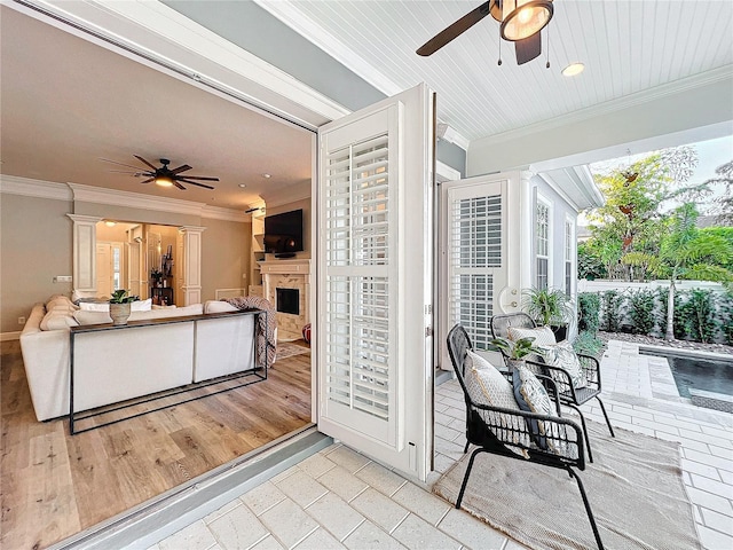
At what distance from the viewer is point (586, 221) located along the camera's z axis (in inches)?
319

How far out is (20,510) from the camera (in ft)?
5.43

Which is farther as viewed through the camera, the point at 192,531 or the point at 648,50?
the point at 648,50

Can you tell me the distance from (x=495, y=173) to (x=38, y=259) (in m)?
7.92

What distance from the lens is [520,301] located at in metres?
3.30

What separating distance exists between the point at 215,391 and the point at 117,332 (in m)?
1.09

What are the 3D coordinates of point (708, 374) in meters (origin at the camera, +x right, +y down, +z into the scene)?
(4.37, 1.27, 3.98)

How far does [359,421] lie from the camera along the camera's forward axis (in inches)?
78.3

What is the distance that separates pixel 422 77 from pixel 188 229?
6.82 m

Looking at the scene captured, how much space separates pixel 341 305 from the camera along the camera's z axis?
215 centimetres

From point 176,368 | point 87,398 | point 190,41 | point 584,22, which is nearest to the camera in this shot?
point 190,41

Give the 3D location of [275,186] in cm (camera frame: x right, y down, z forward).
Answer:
(-180, -175, 616)

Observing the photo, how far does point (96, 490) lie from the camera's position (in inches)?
71.5

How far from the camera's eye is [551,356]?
2348 millimetres

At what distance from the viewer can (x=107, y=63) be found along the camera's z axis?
7.99 feet

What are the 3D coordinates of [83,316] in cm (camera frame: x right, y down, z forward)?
(-256, 38, 282)

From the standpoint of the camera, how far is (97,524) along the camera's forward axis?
1.52m

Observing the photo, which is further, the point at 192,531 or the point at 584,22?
the point at 584,22

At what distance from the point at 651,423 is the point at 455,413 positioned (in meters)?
1.59

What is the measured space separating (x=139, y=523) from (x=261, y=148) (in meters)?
4.01

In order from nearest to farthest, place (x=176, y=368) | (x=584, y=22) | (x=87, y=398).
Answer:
(x=584, y=22) < (x=87, y=398) < (x=176, y=368)

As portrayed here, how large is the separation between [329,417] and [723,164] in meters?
9.15

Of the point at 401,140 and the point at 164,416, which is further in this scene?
the point at 164,416
